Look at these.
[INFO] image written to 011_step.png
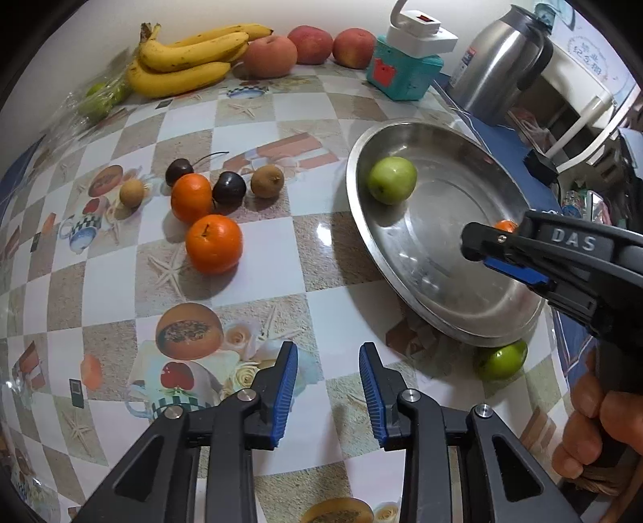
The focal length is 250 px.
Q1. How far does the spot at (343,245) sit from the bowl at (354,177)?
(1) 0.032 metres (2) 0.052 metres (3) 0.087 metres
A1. 2

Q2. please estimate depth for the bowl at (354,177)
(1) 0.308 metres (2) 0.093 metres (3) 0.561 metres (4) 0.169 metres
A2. 4

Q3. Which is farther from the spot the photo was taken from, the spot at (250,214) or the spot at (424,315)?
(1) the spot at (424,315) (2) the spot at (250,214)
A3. 2

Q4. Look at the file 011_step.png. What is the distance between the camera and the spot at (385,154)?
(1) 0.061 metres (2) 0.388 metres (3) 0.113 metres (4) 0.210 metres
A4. 4

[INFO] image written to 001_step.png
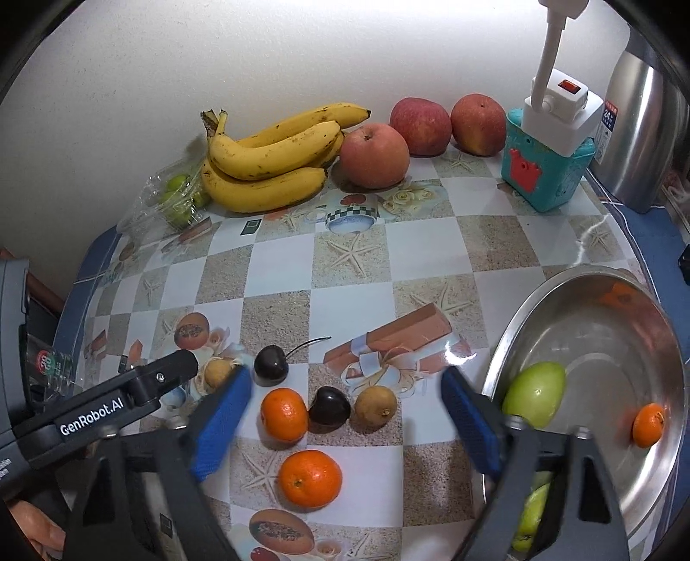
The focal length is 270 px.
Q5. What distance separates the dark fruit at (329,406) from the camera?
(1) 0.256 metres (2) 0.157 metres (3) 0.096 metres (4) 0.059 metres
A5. 2

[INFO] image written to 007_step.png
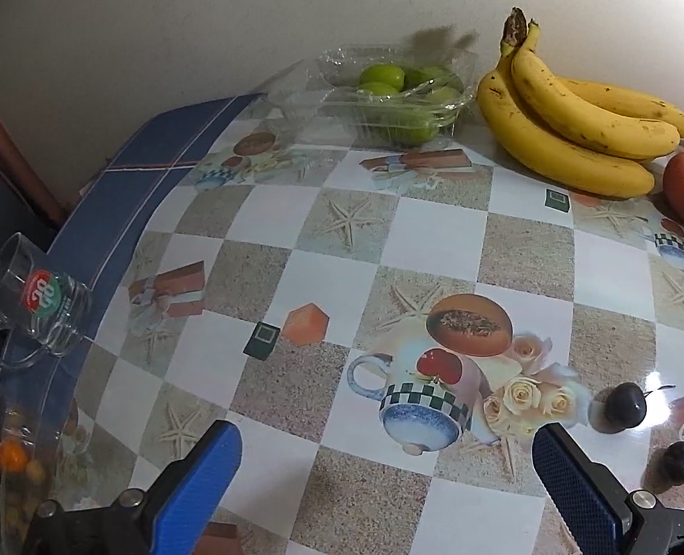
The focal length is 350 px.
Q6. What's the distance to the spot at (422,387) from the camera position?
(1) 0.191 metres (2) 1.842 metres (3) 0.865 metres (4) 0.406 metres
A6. 1

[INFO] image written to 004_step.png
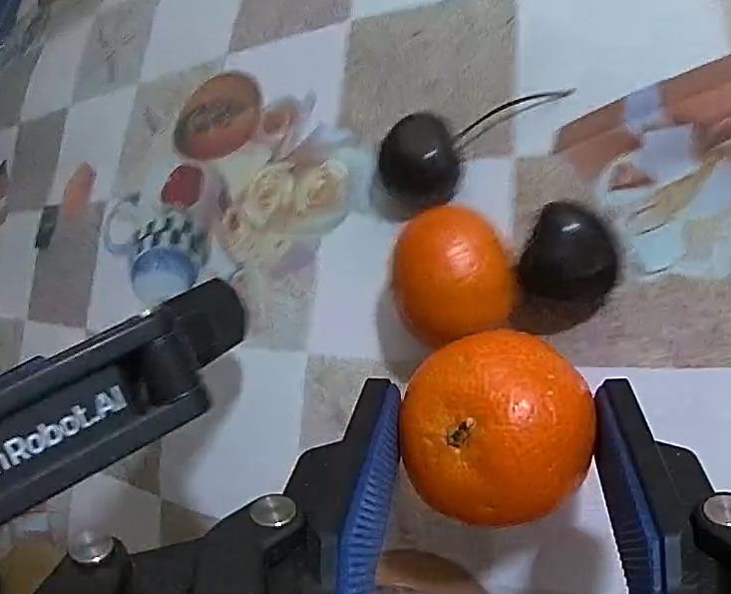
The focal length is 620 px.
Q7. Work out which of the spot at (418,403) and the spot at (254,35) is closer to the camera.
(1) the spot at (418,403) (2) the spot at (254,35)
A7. 1

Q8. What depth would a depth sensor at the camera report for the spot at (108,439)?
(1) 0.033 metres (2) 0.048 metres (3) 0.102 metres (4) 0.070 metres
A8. 3

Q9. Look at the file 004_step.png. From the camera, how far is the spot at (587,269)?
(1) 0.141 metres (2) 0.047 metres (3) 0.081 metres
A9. 1

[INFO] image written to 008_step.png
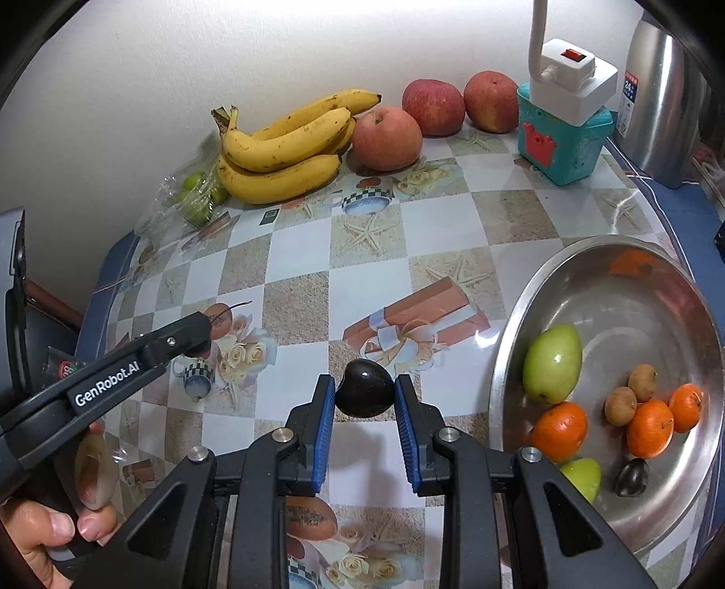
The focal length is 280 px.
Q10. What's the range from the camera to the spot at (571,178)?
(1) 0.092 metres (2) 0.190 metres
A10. 2

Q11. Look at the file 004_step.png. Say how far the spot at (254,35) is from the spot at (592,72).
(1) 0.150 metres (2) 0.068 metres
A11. 1

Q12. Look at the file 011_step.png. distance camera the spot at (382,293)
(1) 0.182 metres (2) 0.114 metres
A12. 1

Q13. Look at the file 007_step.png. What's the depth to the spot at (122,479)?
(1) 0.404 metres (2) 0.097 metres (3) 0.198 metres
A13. 3

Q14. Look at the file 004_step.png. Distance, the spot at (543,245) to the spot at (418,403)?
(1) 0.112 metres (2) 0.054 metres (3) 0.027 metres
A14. 2

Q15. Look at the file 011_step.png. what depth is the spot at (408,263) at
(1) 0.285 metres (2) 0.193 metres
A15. 2

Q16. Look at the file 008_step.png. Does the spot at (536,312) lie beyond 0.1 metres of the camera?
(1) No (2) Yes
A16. 2

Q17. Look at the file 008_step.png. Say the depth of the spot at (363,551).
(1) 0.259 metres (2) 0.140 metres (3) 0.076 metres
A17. 2

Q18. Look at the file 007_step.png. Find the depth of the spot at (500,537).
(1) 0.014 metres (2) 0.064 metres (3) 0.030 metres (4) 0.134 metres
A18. 4

